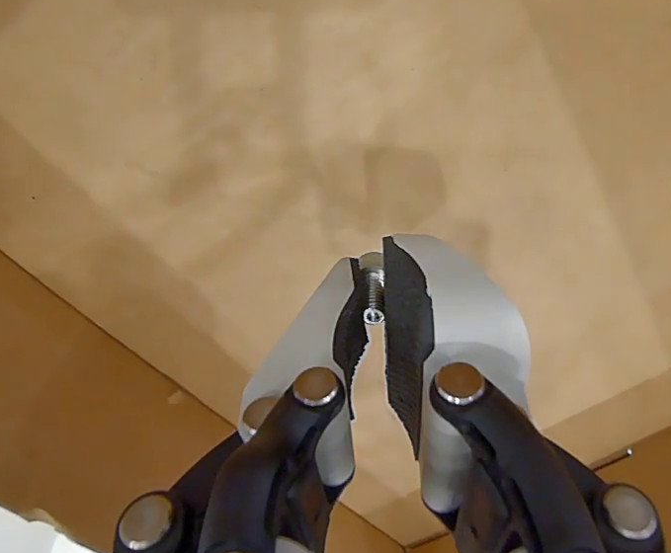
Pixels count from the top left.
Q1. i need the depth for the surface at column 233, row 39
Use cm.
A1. Somewhere near 12.2 cm.

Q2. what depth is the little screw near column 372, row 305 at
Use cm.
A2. 12.4 cm, roughly.

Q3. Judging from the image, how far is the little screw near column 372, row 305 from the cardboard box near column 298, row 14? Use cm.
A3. My estimate is 7.5 cm.

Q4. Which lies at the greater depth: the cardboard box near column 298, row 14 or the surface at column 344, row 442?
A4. The cardboard box near column 298, row 14 is the farther one.

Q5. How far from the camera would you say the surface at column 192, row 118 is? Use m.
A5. I'd say 0.134 m.

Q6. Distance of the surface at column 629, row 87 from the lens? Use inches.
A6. Somewhere near 4.7 in.

